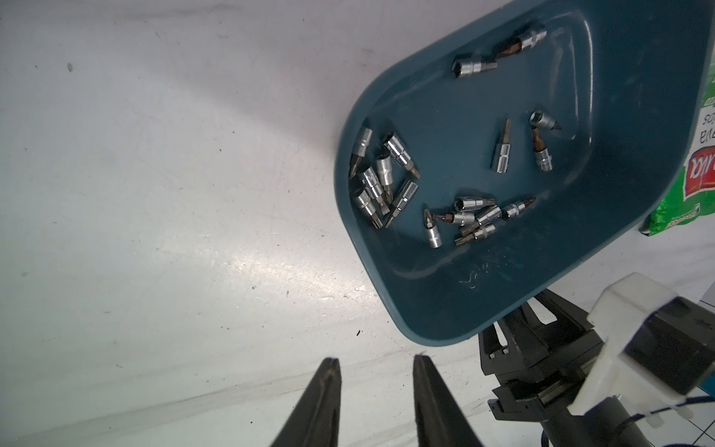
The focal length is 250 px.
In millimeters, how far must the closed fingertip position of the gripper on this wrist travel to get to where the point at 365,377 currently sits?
191

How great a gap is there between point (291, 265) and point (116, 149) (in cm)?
11.6

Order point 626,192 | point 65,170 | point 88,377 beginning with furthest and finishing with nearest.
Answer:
point 626,192
point 88,377
point 65,170

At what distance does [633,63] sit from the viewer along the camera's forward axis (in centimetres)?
18.1

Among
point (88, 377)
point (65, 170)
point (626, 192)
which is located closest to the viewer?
point (65, 170)

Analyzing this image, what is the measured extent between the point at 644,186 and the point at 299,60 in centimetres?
27.7

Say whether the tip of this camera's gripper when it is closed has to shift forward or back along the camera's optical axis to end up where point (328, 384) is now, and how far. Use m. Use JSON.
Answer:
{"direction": "back", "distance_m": 0.018}

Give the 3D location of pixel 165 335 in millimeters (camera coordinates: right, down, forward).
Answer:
(-138, 74, 176)

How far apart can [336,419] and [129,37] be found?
0.182 meters

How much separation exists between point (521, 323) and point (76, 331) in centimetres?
31.1

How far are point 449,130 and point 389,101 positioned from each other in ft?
0.173

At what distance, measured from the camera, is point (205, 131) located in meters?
0.141

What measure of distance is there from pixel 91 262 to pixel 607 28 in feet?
1.219

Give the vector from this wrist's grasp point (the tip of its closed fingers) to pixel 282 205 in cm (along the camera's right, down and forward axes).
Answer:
(-5.4, -6.2, 7.4)

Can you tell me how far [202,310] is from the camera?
7.01 inches

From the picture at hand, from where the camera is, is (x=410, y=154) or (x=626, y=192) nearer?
(x=410, y=154)

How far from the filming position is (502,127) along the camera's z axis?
0.199 m

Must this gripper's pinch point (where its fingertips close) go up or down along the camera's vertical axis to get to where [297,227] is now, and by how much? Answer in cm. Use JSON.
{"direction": "up", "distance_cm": 4.7}

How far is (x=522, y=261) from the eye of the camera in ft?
0.660

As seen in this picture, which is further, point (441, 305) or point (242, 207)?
point (441, 305)

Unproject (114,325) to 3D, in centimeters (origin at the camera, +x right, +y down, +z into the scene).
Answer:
(-16.1, 6.2, 16.2)

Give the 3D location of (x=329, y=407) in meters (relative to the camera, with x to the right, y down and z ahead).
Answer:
(-0.010, 0.052, 0.075)

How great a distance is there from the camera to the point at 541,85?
196 mm

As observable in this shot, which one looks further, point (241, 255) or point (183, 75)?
point (241, 255)

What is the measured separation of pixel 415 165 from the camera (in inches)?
7.38

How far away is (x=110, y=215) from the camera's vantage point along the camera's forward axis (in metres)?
0.141

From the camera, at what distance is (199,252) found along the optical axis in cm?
16.3
